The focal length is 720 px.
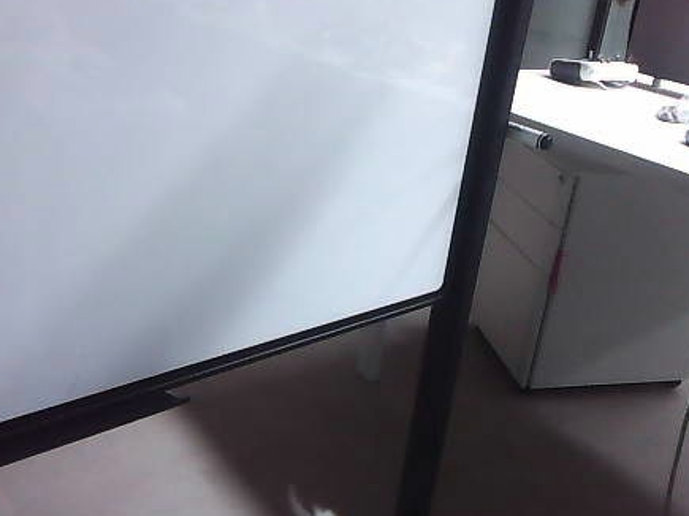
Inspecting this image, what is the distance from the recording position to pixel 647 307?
5.963 ft

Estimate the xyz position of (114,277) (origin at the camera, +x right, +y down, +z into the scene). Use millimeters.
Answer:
(-153, 14, 502)

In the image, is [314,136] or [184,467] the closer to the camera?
[314,136]

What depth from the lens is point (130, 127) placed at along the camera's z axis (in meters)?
0.467

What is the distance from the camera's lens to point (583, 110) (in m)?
1.375

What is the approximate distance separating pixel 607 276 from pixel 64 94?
1545 mm

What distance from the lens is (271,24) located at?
0.500 meters

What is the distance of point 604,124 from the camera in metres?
1.263

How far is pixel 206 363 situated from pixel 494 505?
1.059m

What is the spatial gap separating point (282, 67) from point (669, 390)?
1764mm

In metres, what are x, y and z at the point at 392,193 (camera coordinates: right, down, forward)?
(0.043, -0.058, 0.644)

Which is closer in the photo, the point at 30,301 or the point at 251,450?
the point at 30,301

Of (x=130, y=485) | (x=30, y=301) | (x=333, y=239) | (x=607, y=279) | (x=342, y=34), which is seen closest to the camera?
(x=30, y=301)

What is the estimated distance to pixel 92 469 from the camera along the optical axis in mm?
1470

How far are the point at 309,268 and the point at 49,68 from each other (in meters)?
0.258

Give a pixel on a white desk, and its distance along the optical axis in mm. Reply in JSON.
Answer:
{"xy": [643, 144], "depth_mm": 1144}

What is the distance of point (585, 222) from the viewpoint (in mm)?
1651

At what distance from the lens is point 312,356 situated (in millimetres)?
1911
